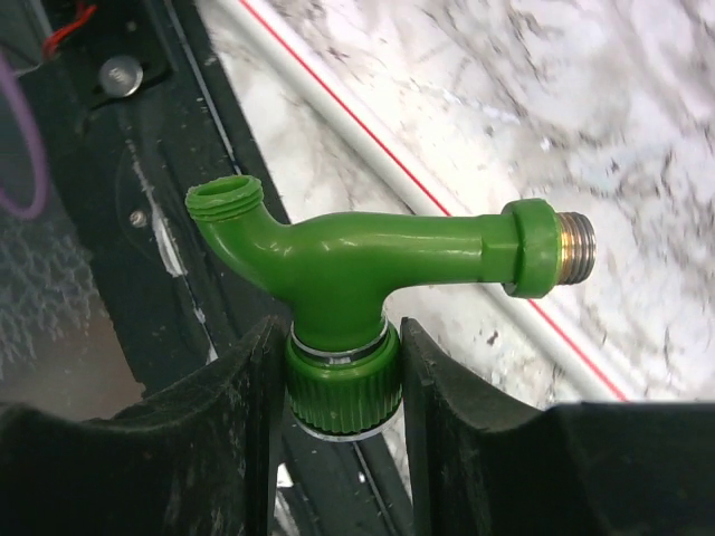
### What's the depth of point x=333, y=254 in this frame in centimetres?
Point x=333, y=254 sits about 11.2 centimetres away.

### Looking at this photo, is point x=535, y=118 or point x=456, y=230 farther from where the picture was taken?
The farther one is point x=535, y=118.

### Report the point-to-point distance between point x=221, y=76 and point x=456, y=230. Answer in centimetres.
It comes to 26.1 centimetres.

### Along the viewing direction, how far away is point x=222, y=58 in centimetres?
About 30.6 centimetres from the camera.

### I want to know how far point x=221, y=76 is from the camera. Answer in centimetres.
Roughly 30.8 centimetres from the viewpoint.

